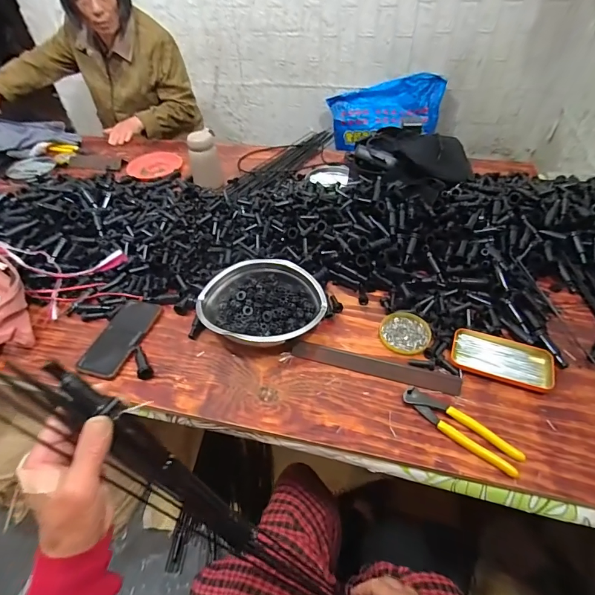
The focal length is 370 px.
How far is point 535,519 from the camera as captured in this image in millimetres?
1048

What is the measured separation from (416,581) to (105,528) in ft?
1.478

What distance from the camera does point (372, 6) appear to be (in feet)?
5.502

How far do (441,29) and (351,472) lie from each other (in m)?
1.846

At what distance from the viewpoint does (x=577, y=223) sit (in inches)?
30.62

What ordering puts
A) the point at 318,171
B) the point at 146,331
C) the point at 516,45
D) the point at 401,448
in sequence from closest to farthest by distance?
the point at 401,448 < the point at 146,331 < the point at 318,171 < the point at 516,45

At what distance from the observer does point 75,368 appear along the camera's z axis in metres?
0.626

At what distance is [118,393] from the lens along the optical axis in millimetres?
591

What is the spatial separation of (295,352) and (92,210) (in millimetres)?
612

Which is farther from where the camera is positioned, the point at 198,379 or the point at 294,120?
the point at 294,120

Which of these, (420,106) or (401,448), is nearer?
(401,448)

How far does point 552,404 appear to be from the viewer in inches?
21.76

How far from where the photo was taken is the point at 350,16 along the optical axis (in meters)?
1.716

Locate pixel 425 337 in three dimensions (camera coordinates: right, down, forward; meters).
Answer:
(0.221, 0.068, 0.641)

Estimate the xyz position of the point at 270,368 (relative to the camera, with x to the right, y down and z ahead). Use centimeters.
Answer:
(-4.5, 11.8, 62.0)

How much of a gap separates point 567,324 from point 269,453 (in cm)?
96.8

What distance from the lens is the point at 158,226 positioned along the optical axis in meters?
0.805

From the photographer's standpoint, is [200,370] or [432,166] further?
[432,166]

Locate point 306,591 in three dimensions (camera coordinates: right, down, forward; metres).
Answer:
(0.013, 0.434, 0.552)

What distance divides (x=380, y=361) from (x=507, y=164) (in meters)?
0.860

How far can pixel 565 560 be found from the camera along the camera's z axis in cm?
99.0

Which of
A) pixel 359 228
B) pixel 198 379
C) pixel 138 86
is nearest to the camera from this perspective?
pixel 198 379

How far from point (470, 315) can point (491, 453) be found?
24.1cm
